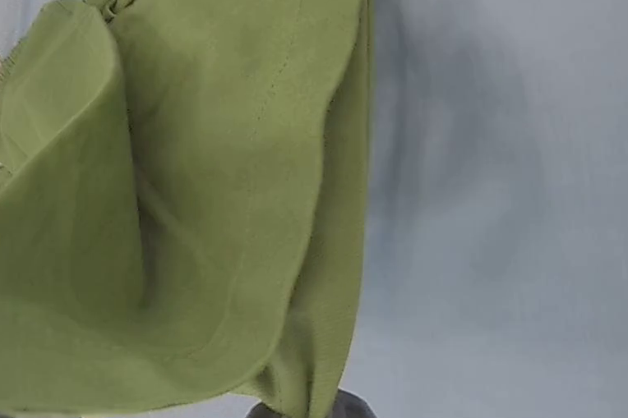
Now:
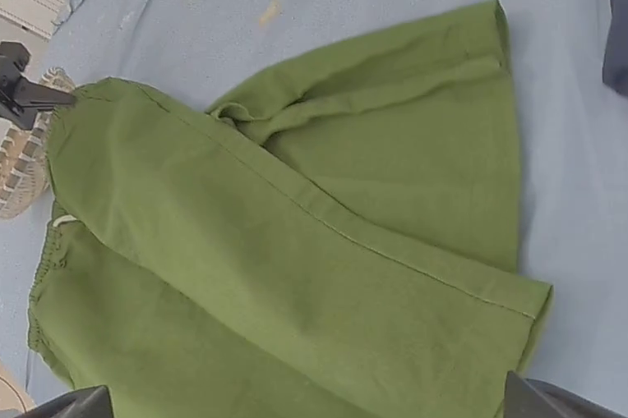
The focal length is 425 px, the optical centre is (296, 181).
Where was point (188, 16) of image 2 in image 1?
out of view
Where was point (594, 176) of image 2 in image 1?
out of view
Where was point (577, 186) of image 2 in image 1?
out of view
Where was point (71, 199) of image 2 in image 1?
out of view
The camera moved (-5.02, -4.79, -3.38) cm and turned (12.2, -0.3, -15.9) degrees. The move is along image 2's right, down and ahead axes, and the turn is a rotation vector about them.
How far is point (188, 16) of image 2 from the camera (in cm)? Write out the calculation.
In image 1: out of view, so can't triangulate
Depth ~ 49.9 cm
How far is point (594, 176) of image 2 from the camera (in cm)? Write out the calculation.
In image 1: out of view, so can't triangulate
Depth ~ 15.6 cm
